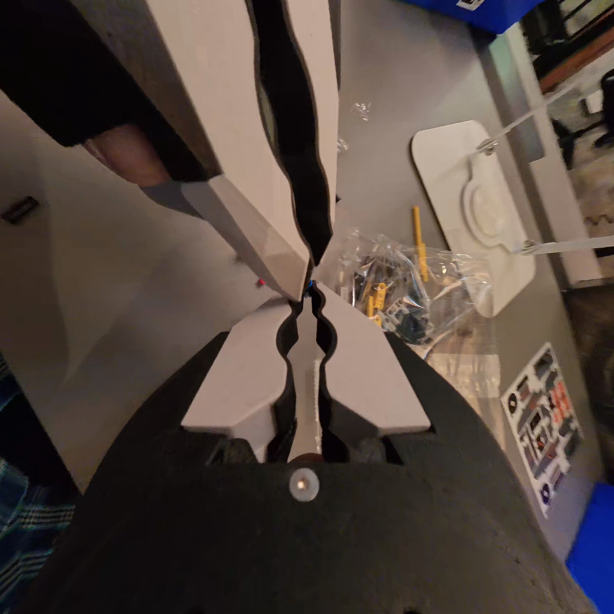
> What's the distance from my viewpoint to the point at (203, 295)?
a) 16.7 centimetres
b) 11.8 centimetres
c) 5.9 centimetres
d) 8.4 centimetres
a) 16.7 centimetres
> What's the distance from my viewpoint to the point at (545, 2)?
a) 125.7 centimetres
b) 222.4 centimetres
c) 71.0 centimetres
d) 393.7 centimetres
a) 125.7 centimetres
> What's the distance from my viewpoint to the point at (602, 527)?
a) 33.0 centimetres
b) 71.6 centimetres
a) 33.0 centimetres
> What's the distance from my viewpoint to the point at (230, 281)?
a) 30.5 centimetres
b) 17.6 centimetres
b) 17.6 centimetres
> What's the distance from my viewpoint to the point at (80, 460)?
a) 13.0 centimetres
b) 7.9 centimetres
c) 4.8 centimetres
a) 13.0 centimetres
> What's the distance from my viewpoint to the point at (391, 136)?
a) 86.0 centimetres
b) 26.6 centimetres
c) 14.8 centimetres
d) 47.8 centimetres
b) 26.6 centimetres
